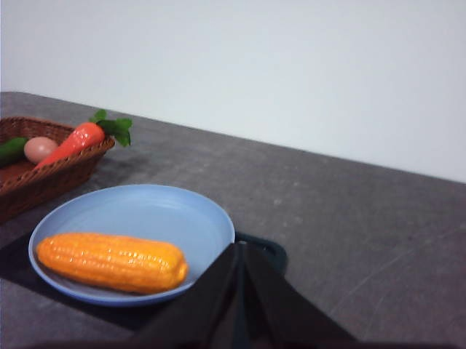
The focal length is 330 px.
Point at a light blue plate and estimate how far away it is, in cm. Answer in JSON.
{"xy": [153, 211], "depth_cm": 41.9}
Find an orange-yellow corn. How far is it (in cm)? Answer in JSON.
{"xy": [111, 260], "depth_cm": 27.6}
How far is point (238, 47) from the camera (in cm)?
70.6
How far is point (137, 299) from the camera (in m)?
0.259
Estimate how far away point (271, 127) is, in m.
0.750
